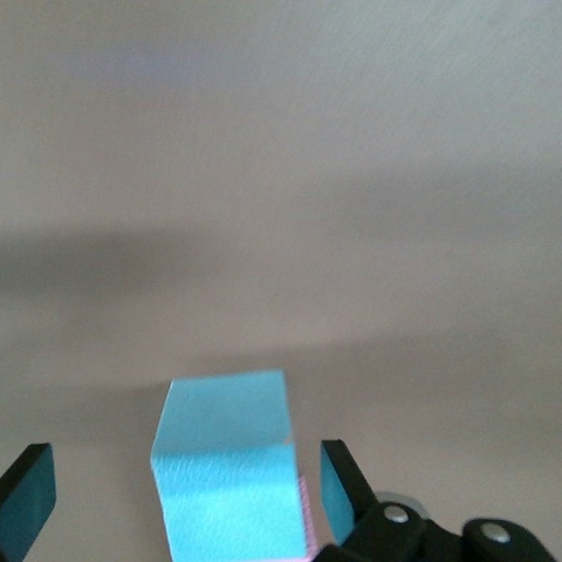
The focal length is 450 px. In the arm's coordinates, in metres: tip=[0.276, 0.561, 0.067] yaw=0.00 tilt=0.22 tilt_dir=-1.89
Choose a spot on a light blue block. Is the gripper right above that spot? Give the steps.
Light blue block: at (227, 463)
Going straight down, the gripper lands at: (190, 444)
Gap right in the image ≈ 0.014 m
Gap up in the image ≈ -0.006 m
Image right, in the arm's axes = (cos(yaw), sin(yaw)) = (cos(0.00), sin(0.00)) = (1.000, 0.000)
Image up, in the arm's axes = (-sin(yaw), cos(yaw)) = (0.000, 1.000)
Move = gap right · image right + gap up · image up = 0.014 · (1.000, 0.000) + (-0.006) · (0.000, 1.000) = (0.014, -0.006) m
Target = tip + move = (0.276, 0.561) + (0.014, -0.006) = (0.290, 0.555) m
Distance to move = √(0.014² + (-0.006)²) = 0.015 m
Lined up (within 0.02 m)? 0.015 < 0.02, so yes
